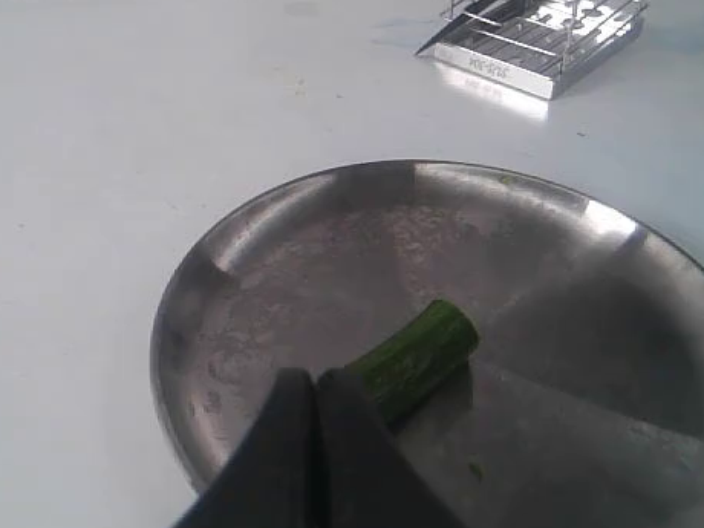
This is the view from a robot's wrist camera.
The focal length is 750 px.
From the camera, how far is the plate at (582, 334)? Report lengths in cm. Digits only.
34.5
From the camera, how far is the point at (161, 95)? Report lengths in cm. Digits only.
50.7
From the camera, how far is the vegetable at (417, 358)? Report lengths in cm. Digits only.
30.7
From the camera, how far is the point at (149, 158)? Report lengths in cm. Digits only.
44.3
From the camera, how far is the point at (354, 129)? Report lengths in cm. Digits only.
48.1
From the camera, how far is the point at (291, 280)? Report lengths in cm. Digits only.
36.0
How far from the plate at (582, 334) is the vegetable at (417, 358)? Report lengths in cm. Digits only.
8.5
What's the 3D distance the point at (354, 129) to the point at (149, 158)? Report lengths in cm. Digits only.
13.1
